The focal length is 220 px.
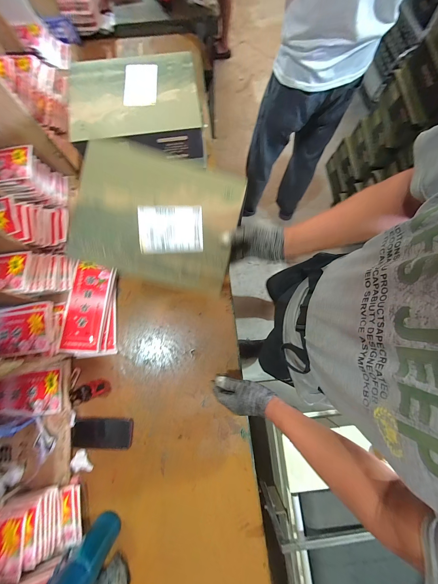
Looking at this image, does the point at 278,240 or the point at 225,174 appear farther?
the point at 225,174

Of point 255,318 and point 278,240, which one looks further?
point 255,318

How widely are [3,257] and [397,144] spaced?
1.711m

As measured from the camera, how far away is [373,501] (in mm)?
307

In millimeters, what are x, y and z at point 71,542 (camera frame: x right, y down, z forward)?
(-362, 616, 544)

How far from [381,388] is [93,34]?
5.321 feet

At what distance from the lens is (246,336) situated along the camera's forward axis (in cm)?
147.0

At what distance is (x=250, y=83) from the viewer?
2.042m

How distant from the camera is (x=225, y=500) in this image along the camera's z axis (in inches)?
24.22

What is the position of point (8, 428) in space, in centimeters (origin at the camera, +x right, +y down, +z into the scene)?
(-51.7, 33.5, 54.3)

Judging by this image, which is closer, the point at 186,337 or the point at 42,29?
the point at 186,337

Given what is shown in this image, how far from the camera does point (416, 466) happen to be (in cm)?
18.2

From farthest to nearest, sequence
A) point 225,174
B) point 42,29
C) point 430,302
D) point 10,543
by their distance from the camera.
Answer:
point 225,174 > point 42,29 > point 10,543 > point 430,302

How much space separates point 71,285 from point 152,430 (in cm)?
50.0

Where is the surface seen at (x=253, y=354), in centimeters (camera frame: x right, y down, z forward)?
(21.2, 38.1, 135.4)

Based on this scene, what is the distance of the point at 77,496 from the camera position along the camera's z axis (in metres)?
0.574

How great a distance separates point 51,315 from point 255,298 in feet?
3.780

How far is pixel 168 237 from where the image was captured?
0.458 m

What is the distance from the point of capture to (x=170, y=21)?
1.017 m

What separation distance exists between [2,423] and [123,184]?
63.2cm

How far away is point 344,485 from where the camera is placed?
34.5cm

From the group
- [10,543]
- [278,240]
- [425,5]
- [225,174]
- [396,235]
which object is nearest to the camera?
[396,235]

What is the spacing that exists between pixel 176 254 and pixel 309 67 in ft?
2.562
